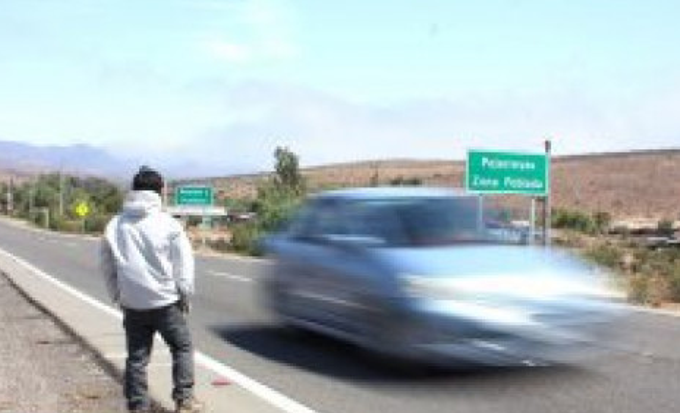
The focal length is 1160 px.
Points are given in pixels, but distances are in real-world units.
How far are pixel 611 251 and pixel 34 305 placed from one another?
26.5m

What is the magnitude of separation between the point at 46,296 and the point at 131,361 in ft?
41.6

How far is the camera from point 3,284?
81.3 ft

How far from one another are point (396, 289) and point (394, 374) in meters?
0.89

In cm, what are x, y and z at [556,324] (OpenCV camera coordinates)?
(187, 102, 1000)

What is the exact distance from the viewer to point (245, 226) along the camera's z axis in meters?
53.8

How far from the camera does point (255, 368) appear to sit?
11.1 m

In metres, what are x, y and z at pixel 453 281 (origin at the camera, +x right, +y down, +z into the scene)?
(0.98, 0.65, 10.01)

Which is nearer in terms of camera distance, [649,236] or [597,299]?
[597,299]

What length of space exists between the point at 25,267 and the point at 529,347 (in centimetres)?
2388

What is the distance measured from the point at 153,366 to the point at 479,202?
11.8 ft

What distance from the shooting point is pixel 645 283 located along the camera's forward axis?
80.6 feet

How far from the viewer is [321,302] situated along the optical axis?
1186cm

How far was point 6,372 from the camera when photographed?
35.4 ft

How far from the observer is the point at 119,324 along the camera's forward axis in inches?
581

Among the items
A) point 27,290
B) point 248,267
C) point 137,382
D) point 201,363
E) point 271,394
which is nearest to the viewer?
point 137,382

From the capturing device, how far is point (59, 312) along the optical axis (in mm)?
16769

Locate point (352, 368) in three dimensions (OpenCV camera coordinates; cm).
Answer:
(12, 154, 1100)

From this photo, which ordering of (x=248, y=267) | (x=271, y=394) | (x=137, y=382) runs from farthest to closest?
1. (x=248, y=267)
2. (x=271, y=394)
3. (x=137, y=382)

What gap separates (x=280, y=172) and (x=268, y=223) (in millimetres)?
4611

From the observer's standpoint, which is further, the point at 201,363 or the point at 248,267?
the point at 248,267

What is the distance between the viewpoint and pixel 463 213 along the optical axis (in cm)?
1135
